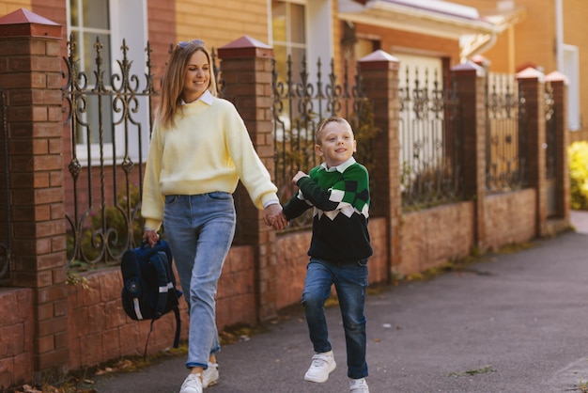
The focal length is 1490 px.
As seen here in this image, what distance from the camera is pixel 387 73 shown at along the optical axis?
13900mm

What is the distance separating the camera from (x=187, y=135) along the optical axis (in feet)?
25.5

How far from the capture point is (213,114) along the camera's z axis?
25.6 ft

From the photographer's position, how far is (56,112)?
8389 millimetres

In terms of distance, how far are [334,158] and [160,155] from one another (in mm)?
1131

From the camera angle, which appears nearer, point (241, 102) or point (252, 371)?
point (252, 371)

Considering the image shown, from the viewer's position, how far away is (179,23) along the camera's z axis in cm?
1426

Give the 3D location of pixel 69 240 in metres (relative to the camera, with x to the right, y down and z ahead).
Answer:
(-1.50, 0.29, 9.96)

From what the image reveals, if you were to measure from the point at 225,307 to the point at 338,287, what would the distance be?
3.25 metres

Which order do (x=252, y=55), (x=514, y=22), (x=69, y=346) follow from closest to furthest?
(x=69, y=346), (x=252, y=55), (x=514, y=22)

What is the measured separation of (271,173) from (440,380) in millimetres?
3116

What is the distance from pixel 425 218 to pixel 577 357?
5923 millimetres

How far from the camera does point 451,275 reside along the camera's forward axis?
15.1 meters

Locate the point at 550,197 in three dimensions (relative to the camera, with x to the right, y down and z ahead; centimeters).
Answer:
(361, 2, 2095)

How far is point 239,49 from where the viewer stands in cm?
1083

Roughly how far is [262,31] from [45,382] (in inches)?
333

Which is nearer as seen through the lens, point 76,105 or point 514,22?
point 76,105

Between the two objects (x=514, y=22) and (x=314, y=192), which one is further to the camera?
(x=514, y=22)

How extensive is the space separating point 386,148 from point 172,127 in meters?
6.38

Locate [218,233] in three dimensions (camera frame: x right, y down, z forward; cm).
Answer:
(-39, 19, 774)

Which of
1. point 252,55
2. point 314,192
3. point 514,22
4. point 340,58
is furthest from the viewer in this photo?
point 514,22

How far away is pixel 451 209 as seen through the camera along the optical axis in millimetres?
16067

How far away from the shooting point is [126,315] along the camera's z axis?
932cm
